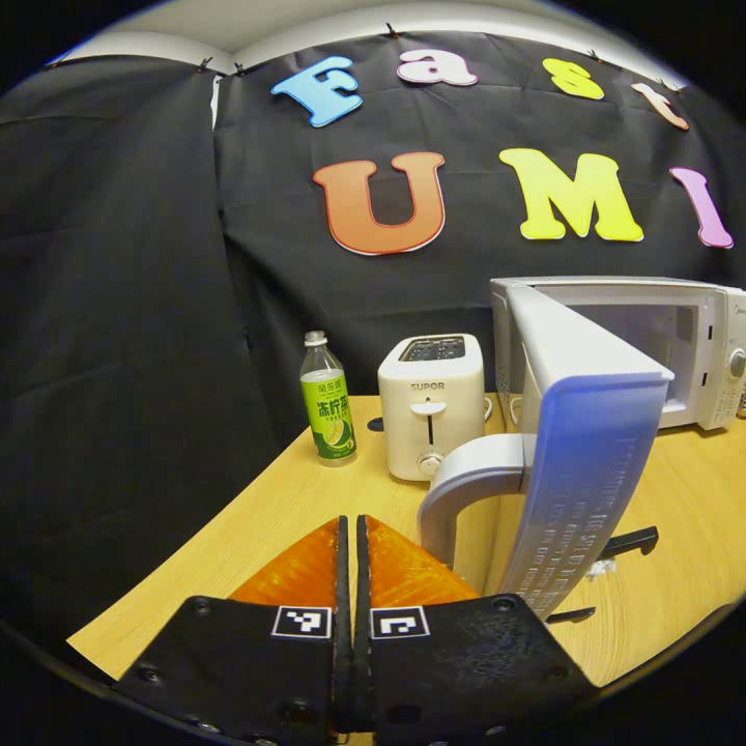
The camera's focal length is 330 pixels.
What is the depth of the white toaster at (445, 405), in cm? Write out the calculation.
Real size ≈ 11.1 cm
Opposite edges: (382, 412), (484, 401)
Size in pixels = √((484 - 382)² + (412 - 401)²) = 103 px
Distance = focal length · real size / size in pixels = 330 · 11.1 / 103 = 35.6 cm
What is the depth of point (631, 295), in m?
0.29
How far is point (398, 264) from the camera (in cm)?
66.8
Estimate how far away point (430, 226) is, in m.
0.64
